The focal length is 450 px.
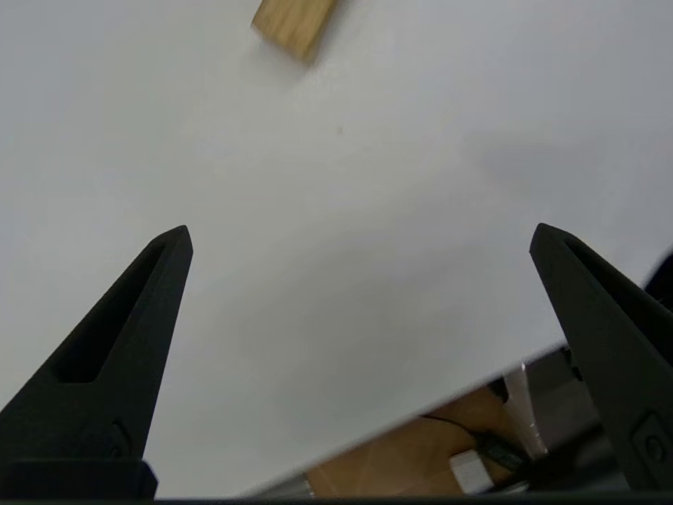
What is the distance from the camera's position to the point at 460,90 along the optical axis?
0.238 metres

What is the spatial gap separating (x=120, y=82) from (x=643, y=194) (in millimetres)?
291

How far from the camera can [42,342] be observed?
28.4cm

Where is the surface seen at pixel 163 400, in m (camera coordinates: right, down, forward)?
(-0.111, 0.096, 0.289)

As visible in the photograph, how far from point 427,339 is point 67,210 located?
0.741ft

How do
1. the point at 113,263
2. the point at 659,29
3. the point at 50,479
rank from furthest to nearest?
the point at 113,263
the point at 659,29
the point at 50,479

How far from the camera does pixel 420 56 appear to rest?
23.5 centimetres

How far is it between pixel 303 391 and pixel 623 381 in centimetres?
22.0

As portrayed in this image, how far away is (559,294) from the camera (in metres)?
0.108

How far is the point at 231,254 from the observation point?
264 mm

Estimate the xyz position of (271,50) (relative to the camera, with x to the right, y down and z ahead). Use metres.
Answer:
(-0.034, -0.106, 0.238)

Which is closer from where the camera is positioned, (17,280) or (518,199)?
(518,199)

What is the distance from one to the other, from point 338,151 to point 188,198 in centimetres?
9.0

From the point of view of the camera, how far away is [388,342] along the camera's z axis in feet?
0.888

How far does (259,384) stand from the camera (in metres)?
0.281

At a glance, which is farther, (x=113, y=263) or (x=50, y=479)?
(x=113, y=263)

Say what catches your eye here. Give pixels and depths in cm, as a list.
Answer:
- wooden block (294, 26): 20.6 cm

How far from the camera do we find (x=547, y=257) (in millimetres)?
114
